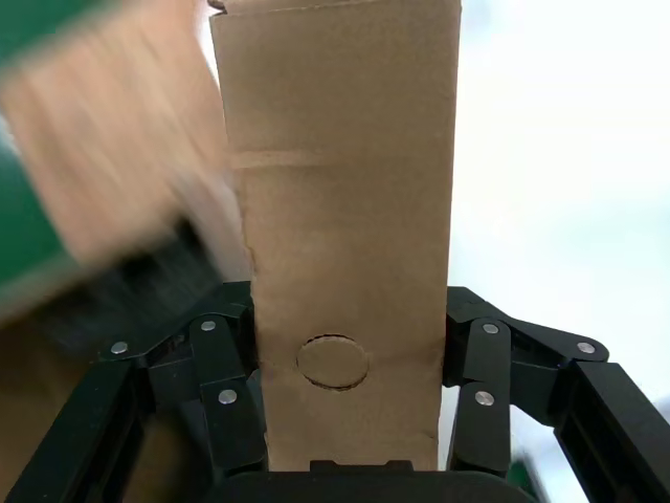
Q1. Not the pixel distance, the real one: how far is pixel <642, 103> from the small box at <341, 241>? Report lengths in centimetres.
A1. About 44.6 centimetres

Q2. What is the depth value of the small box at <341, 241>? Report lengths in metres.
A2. About 0.119 metres

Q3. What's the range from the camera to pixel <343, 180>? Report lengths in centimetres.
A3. About 11.4 centimetres

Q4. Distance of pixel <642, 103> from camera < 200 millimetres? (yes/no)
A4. No

